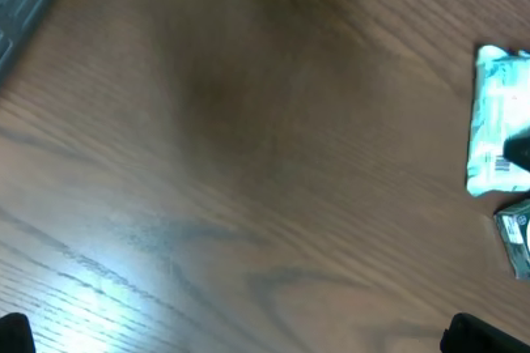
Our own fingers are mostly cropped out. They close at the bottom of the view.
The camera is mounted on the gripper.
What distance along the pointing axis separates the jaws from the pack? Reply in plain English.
Around 27.4 centimeters forward.

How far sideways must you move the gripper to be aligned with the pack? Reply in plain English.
Close to 23.3 centimeters to the right.

